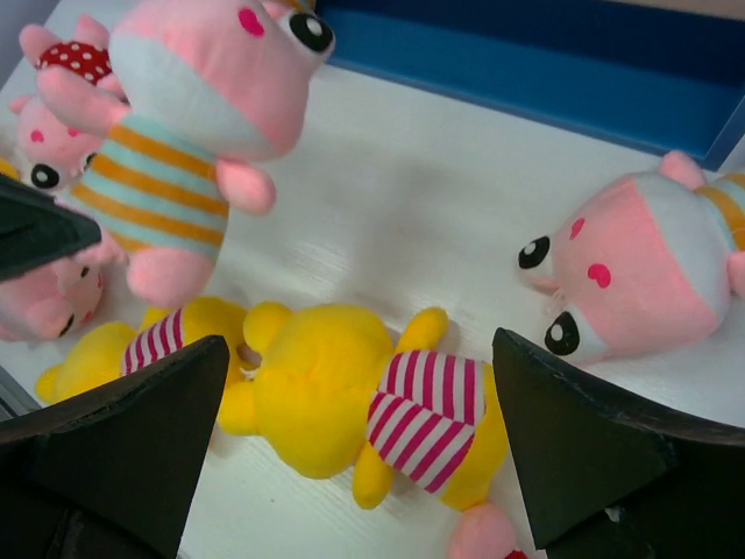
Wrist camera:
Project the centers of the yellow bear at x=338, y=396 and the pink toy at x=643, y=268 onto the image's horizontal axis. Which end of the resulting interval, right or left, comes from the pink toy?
Right.
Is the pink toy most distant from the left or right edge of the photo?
Left.
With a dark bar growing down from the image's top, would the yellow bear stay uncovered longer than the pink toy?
Yes.
